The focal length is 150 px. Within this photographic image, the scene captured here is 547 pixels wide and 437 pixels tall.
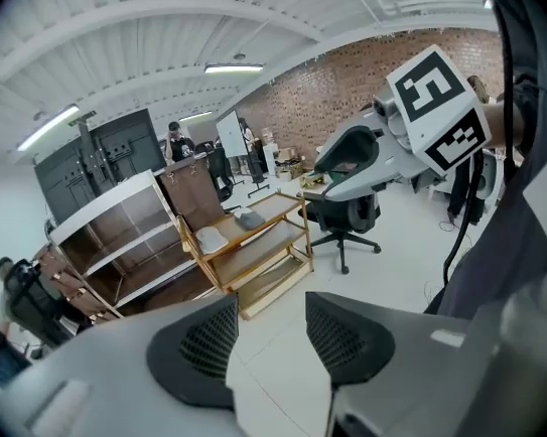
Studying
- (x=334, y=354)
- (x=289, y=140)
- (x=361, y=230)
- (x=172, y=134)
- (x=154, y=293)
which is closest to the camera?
(x=334, y=354)

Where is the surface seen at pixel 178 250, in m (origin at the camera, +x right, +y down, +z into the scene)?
(-0.741, 0.245, 1.068)

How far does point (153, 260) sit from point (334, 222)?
142.9 cm

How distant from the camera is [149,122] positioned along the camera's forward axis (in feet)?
3.286

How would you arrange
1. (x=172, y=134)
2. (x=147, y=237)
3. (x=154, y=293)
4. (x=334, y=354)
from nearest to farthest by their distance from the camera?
(x=334, y=354), (x=147, y=237), (x=154, y=293), (x=172, y=134)

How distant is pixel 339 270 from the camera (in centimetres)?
113.5

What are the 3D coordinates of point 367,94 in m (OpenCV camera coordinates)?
(1.474, -1.995, 1.794)

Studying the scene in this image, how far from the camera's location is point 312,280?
1128 mm

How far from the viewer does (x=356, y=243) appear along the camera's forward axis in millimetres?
1326

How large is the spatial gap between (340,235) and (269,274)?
70.2 centimetres

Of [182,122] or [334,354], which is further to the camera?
[182,122]

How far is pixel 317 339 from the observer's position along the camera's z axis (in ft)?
0.256

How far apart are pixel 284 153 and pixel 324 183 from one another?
132.7 centimetres

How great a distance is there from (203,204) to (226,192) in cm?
127.3

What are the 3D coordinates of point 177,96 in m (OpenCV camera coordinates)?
(-2.551, -3.275, 3.040)

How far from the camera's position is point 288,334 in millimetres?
831

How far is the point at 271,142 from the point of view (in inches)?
152.02

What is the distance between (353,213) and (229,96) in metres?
5.274

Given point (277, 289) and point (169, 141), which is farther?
point (169, 141)

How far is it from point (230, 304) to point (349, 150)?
22.5 centimetres

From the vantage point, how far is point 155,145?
1088mm

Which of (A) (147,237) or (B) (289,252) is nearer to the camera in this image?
(A) (147,237)

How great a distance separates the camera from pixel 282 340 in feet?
2.647
